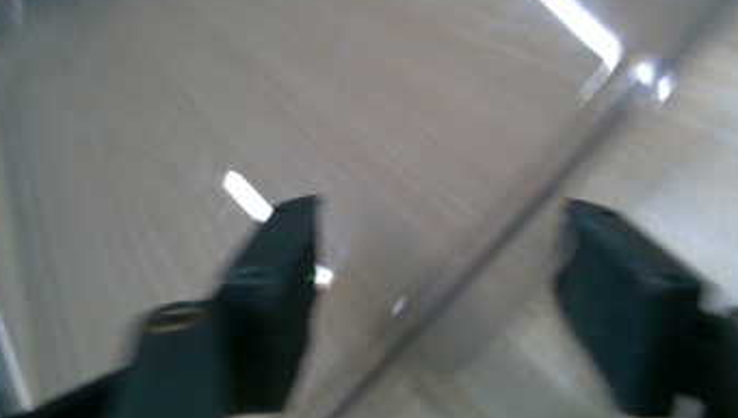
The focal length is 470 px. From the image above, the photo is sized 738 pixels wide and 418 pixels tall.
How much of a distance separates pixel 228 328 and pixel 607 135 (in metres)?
0.105

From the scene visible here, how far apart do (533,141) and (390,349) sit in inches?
2.67

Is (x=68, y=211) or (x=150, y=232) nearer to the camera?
(x=150, y=232)

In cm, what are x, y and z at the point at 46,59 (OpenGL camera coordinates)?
(-19.0, 8.9, -28.4)

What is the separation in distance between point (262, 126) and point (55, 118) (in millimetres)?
139

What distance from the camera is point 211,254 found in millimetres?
155

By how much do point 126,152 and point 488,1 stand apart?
0.517 feet

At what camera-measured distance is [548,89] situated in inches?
5.29

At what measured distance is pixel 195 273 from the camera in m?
0.154

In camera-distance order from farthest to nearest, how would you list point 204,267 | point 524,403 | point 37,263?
point 37,263
point 204,267
point 524,403

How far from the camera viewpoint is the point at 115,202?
188 millimetres

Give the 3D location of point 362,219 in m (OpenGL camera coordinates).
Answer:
(-0.002, -0.003, -0.139)

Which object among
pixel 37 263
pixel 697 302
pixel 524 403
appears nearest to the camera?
pixel 697 302

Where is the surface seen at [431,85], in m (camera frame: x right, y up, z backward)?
(0.021, 0.041, -0.153)

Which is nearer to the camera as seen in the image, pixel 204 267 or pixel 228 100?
pixel 204 267

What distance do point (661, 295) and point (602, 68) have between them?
0.091 m

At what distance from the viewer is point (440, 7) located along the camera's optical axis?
0.169m

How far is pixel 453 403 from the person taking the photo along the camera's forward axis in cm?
10.6

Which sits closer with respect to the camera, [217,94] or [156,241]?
[156,241]

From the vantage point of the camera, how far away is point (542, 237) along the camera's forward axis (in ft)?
0.379

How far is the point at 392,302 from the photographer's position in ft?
0.403

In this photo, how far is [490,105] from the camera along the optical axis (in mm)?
140
